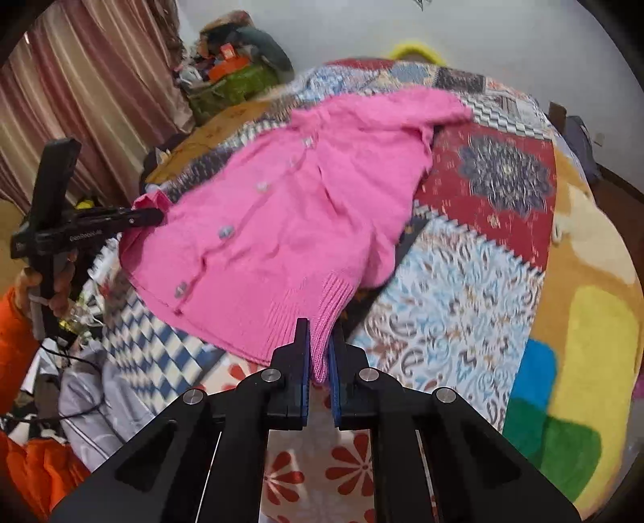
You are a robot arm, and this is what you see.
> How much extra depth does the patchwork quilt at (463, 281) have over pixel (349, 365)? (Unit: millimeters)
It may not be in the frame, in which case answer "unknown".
70 millimeters
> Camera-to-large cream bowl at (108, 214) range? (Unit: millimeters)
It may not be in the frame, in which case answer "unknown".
unknown
